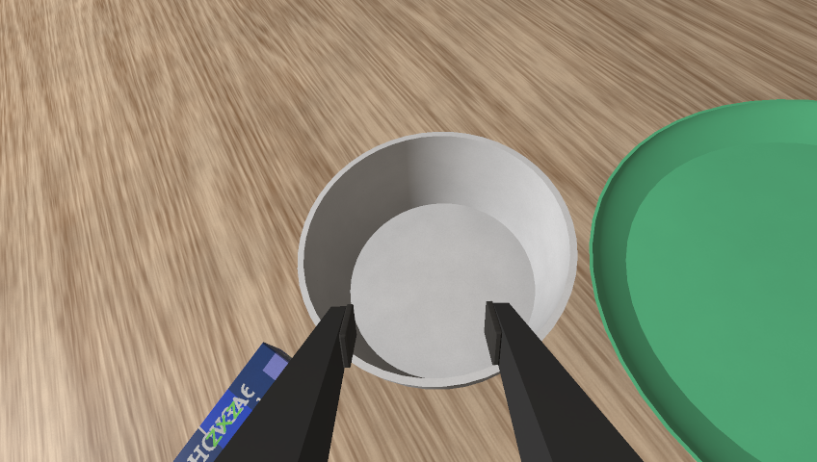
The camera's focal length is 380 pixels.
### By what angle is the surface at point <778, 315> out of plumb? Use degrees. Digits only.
90

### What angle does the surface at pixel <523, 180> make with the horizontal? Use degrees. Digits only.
87

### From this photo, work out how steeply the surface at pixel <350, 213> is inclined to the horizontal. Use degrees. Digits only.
84

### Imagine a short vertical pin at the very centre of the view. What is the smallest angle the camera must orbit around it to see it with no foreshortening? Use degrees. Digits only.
61

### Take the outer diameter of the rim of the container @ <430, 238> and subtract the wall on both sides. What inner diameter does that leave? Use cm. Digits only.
12.5

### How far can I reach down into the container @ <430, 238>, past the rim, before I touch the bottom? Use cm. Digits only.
6.1

